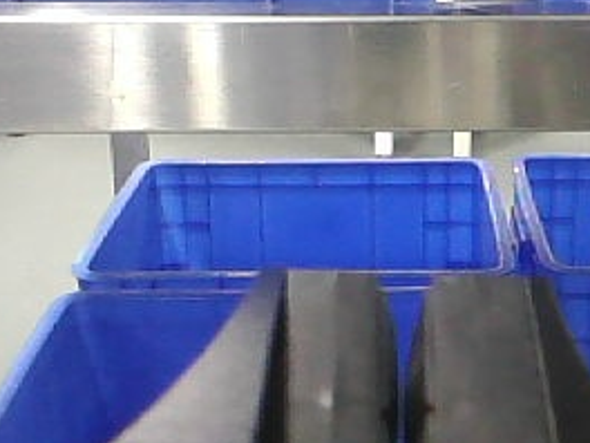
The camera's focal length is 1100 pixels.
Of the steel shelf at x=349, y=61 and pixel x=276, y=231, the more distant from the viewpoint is pixel x=276, y=231.
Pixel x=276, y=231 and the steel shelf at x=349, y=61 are 0.80 meters apart.
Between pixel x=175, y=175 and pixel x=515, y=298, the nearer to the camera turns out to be pixel x=515, y=298.
